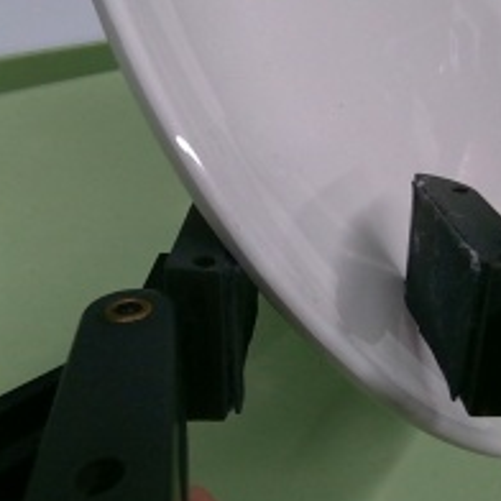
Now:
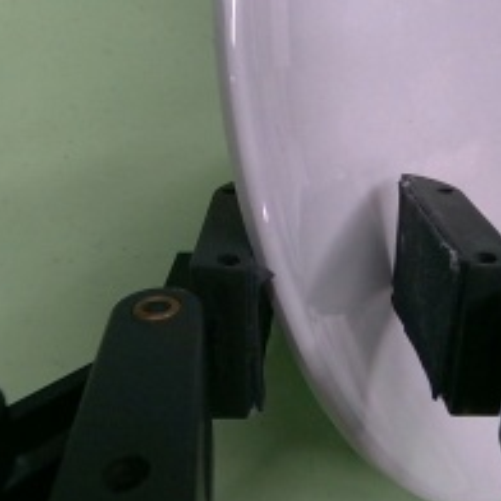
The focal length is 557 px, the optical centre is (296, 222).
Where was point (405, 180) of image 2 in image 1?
moved
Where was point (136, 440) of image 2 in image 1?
on the gripper
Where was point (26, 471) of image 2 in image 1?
on the gripper
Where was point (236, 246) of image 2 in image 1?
on the gripper
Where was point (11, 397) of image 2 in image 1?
on the gripper
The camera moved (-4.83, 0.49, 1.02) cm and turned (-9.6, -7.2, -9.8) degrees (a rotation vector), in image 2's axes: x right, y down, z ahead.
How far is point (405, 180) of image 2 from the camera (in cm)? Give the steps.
In image 1: it moved, so can't triangulate
Estimated depth ≈ 11.3 cm
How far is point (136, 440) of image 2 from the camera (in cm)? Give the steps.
In image 1: it moves with the camera, so can't triangulate
Estimated depth ≈ 5.2 cm
